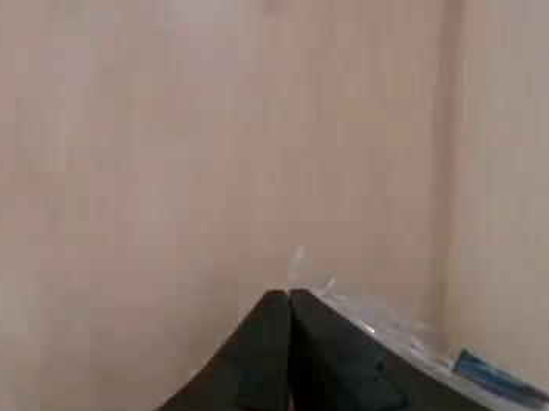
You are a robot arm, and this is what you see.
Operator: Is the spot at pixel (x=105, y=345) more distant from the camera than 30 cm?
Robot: No.
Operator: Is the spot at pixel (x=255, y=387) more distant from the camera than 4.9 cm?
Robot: Yes.
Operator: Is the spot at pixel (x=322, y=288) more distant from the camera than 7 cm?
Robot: Yes.
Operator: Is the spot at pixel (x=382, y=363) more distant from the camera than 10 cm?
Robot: No.
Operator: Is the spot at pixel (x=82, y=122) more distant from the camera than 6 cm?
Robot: Yes.
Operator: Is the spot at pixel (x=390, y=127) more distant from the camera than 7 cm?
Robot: Yes.
